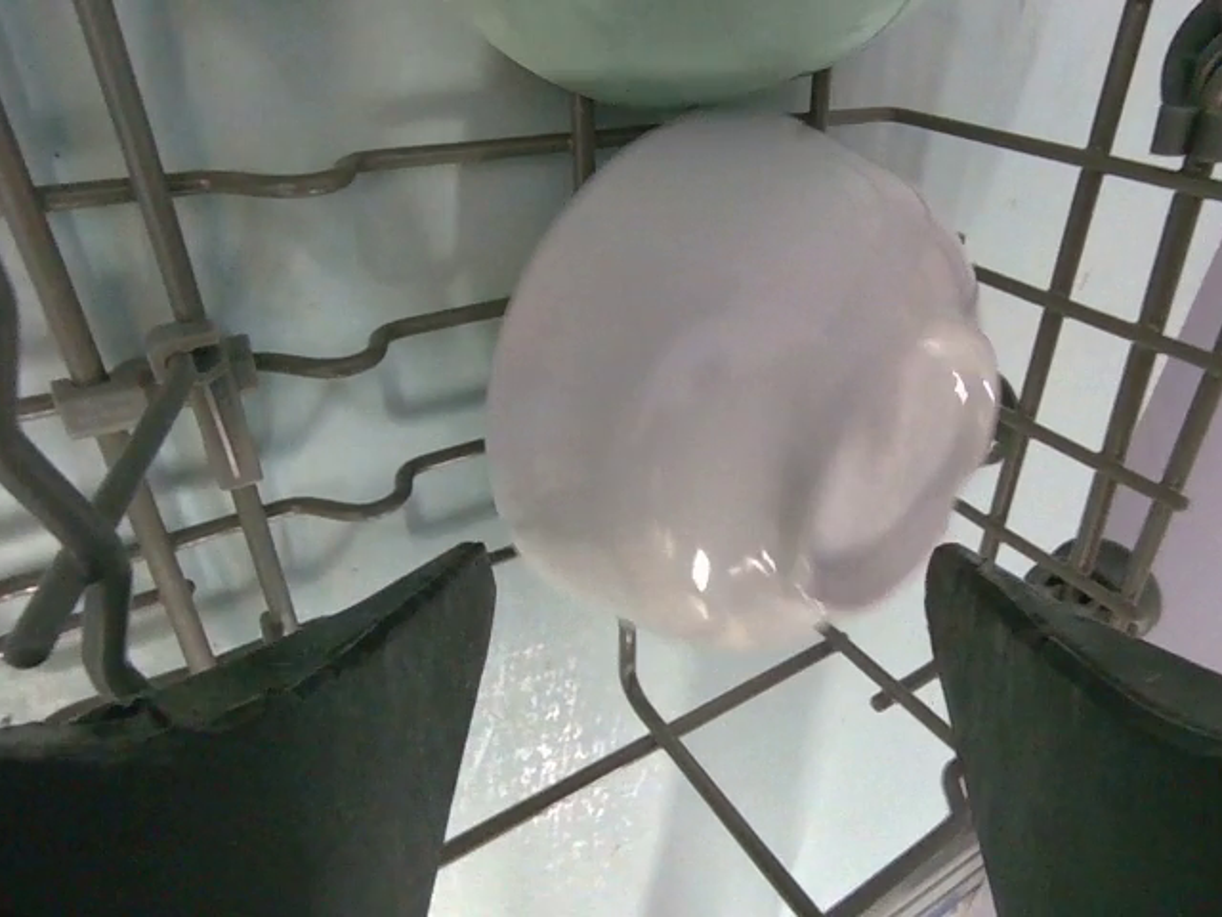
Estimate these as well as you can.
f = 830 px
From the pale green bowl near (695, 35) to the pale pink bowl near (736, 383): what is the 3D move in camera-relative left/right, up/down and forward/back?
Right by 6 millimetres, down by 51 millimetres, forward by 6 millimetres.
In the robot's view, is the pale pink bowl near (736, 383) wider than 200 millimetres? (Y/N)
N.
